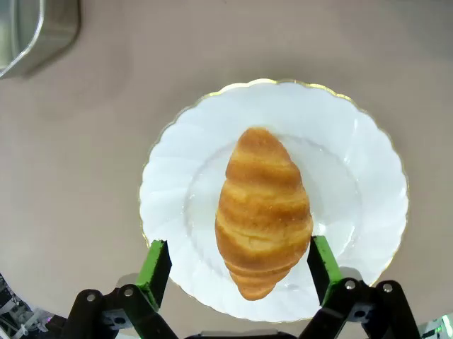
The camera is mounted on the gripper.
> Am I right that the bread is wider than 1in? Answer yes or no.
yes
> Distance of the plate from the lens? I need it in inches.
About 6.4in.
